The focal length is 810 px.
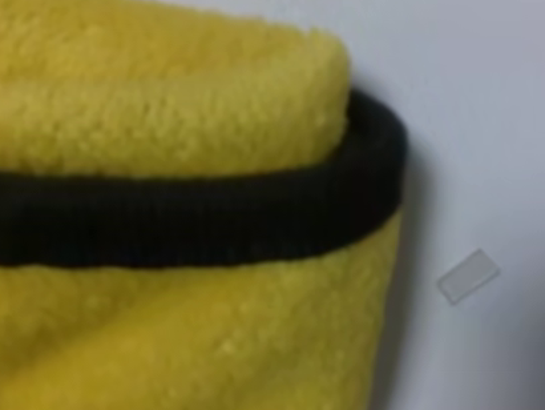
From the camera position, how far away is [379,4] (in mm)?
107

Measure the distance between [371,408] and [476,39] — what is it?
56 millimetres

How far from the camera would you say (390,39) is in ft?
0.355

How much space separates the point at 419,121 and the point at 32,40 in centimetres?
5.1

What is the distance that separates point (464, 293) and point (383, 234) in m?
0.022

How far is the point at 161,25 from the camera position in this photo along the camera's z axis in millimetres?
103

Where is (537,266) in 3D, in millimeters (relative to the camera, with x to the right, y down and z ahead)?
(38, 9, 117)

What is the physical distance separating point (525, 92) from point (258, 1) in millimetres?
38

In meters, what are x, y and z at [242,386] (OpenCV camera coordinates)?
(-0.004, 0.023, 0.100)

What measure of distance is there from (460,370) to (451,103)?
40 millimetres

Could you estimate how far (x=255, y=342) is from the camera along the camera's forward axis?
9.8 centimetres

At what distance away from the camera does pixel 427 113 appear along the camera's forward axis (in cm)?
11.1

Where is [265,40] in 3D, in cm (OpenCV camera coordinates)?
(-0.1, -2.1, 10.5)

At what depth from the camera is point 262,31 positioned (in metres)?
0.105

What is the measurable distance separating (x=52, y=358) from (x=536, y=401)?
0.071 meters

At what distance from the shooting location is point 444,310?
0.388 ft

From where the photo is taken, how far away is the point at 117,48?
101 millimetres

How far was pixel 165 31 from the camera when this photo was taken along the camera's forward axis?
0.103 m
